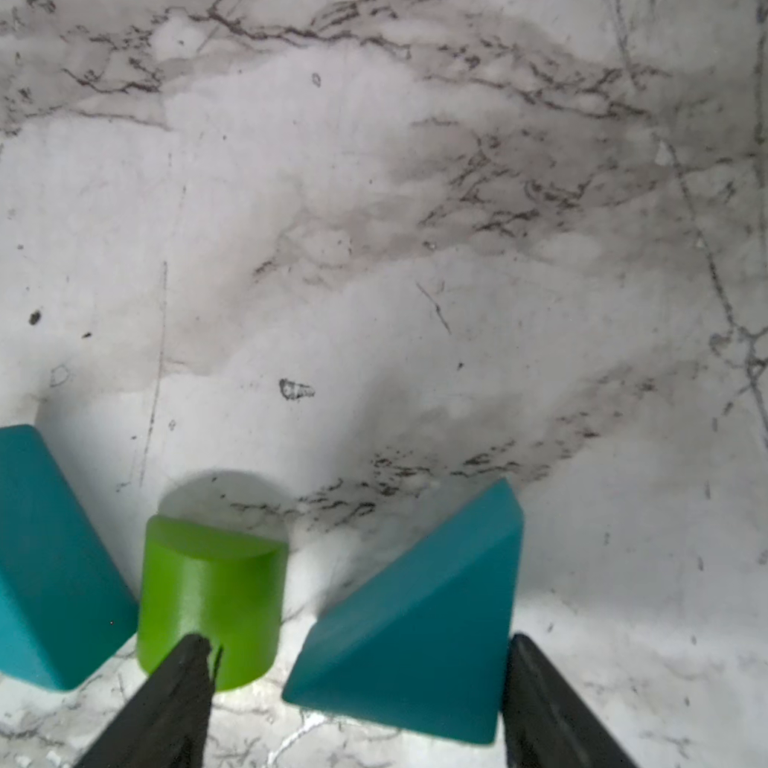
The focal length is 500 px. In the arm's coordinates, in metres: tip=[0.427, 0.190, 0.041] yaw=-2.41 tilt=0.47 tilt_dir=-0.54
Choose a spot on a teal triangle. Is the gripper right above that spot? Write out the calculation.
Teal triangle: pixel (20, 598)
Spot straight below the gripper: (363, 675)
Offset right in the image ~ -0.074 m
Offset up in the image ~ 0.009 m
Image right, in the arm's axes = (cos(yaw), sin(yaw)) = (cos(-2.41), sin(-2.41)) = (-0.744, -0.668)
Image up, in the arm's axes = (-sin(yaw), cos(yaw)) = (0.668, -0.744)
Move = offset right * image right + offset up * image up = -0.074 * (-0.744, -0.668) + 0.009 * (0.668, -0.744) = (0.061, 0.043) m
New position = tip + move = (0.427, 0.190) + (0.061, 0.043) = (0.488, 0.233) m
Distance to move = sqrt(0.061**2 + 0.043**2) = 0.075 m
Lined up (within 0.02 m)? 0.075 >= 0.02, so no
